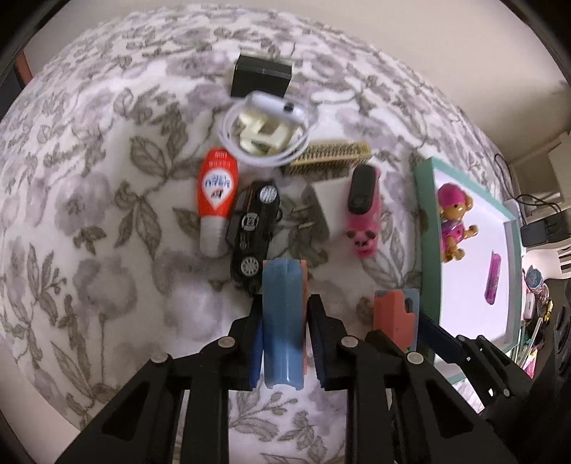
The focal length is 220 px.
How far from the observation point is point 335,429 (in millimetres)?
134

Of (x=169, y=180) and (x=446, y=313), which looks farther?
(x=446, y=313)

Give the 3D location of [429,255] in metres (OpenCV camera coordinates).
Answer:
(0.132, 0.009, 0.169)

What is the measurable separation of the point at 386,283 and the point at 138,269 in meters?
0.19

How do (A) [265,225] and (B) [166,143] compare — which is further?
(B) [166,143]

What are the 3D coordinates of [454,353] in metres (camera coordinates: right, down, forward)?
(0.122, 0.077, 0.108)

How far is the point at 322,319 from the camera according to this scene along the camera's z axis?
9.6cm

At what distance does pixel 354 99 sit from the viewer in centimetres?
20.6

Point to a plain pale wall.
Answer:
(428,43)

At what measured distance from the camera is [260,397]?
13.0 cm

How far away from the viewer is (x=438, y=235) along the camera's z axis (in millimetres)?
158

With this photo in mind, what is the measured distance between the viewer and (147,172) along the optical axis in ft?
0.47

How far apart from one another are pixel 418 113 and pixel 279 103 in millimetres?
266

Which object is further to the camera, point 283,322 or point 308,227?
point 308,227

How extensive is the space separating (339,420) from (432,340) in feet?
0.33

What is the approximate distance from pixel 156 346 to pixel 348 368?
0.13 meters

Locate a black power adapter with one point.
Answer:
[542, 230]

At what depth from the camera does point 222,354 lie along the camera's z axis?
0.07m

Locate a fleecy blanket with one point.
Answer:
[89,232]

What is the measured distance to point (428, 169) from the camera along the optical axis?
17.5 centimetres
